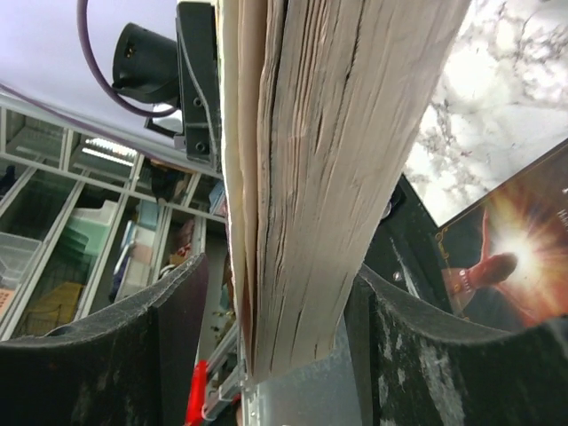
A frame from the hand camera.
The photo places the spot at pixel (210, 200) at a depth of 281 centimeters.
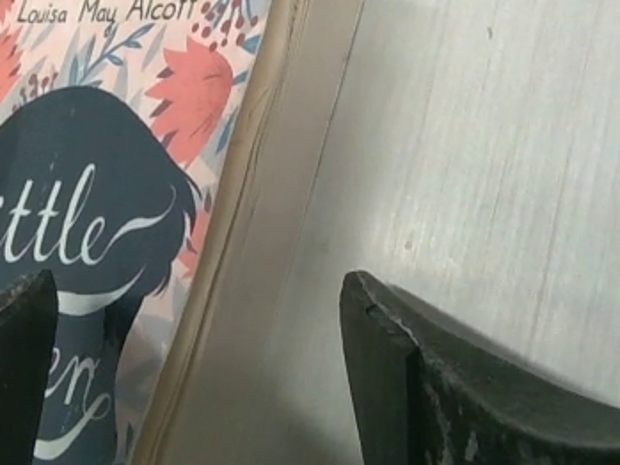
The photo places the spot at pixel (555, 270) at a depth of 14 centimeters.
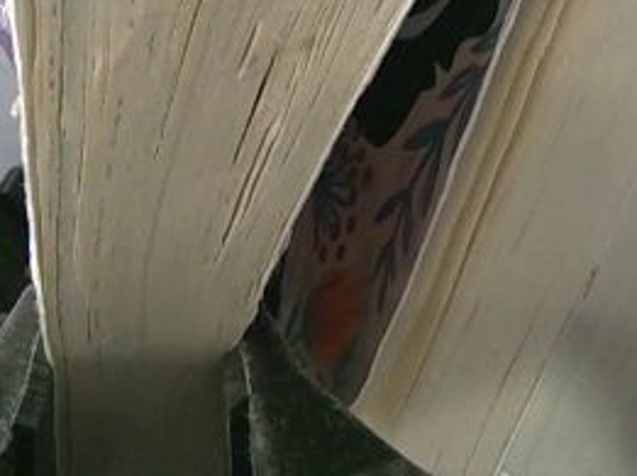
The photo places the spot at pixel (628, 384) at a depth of 15 centimeters.
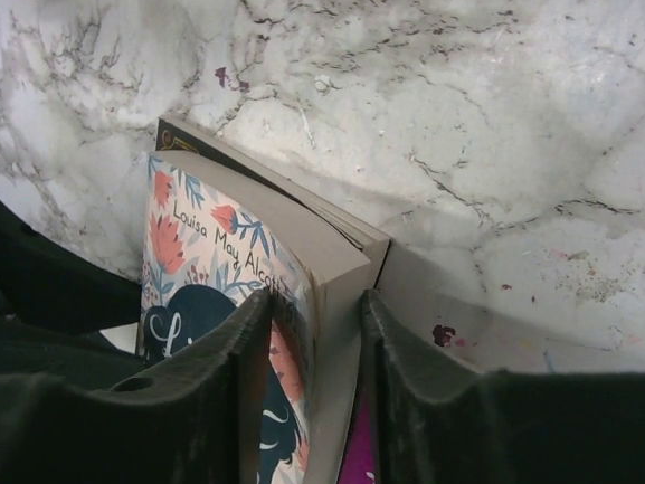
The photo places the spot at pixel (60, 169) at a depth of 34 centimeters.
